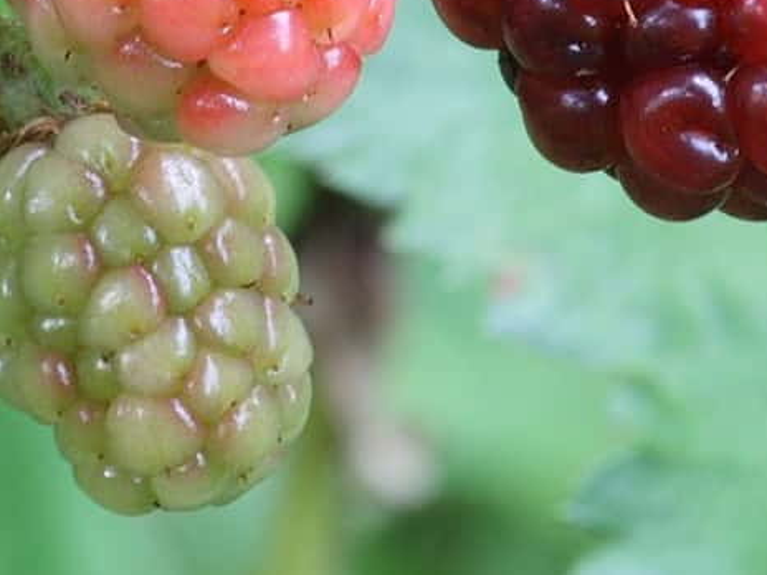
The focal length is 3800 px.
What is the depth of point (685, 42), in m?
0.136
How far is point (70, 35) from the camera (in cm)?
13.6
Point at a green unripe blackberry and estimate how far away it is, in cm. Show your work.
Position in the image: (144, 313)
Endpoints: (52, 133), (235, 494)
Size in pixels = sqrt((235 - 52)**2 + (494 - 133)**2) = 405 px
Actual size ~ 1.6 cm
Distance = focal length * actual size / size in pixels = 3800 * 1.6 / 405 = 15.0 cm
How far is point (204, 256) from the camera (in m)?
0.148
